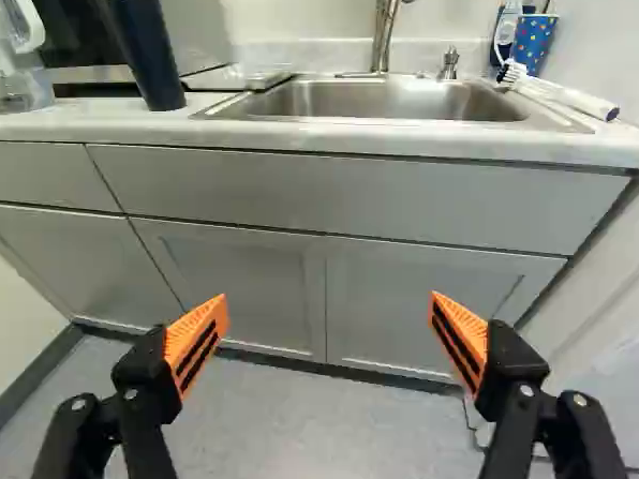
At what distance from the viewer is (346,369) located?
925mm

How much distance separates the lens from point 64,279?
2.763 feet

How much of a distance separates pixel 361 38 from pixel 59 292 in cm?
134.3

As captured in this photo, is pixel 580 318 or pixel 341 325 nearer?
pixel 580 318

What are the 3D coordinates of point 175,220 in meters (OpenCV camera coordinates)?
(-0.315, -0.041, 0.569)

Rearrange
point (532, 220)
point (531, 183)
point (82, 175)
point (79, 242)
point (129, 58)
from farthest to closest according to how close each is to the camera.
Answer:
point (79, 242) > point (82, 175) > point (129, 58) > point (532, 220) > point (531, 183)

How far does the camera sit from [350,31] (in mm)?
801

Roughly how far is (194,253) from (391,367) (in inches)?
26.51

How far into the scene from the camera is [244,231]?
545 millimetres

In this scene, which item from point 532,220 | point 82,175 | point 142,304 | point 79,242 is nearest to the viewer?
point 532,220

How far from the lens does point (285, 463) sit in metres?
0.73

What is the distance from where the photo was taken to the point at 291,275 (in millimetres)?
615

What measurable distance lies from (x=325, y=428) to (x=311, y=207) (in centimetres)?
72.7

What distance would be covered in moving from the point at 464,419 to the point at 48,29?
4.921 ft

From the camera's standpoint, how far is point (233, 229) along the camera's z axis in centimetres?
54.7

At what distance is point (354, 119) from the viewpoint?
0.42m

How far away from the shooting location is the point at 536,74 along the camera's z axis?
2.098 feet

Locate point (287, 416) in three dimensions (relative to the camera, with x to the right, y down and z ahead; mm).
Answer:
(-103, 576, 822)

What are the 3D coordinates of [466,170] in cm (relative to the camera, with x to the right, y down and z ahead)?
(22.3, -10.4, 38.4)

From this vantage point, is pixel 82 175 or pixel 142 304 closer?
pixel 82 175

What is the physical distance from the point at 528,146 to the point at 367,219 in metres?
0.25

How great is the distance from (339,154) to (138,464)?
1.305 feet
